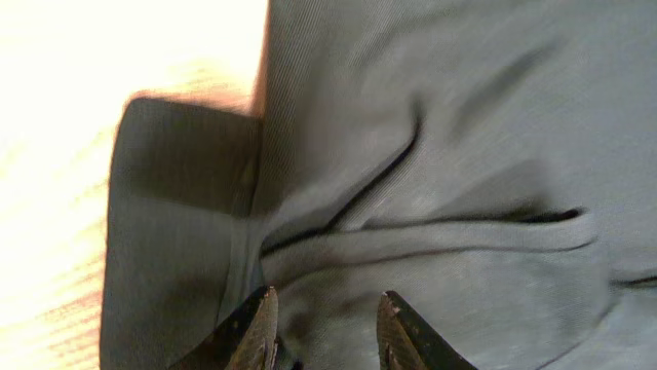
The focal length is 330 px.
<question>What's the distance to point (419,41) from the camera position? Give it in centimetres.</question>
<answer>Looks like 14.6 centimetres.</answer>
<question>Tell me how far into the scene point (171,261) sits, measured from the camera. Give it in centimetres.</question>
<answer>I'd say 15.0 centimetres.</answer>
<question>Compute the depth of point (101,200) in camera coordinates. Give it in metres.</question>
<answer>I'd estimate 0.142 metres.</answer>
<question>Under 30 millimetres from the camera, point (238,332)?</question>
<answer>no</answer>
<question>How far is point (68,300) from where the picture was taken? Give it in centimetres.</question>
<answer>The camera is 14.8 centimetres from point (68,300).</answer>
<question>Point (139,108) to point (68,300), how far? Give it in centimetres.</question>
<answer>Somewhere around 9.3 centimetres.</answer>
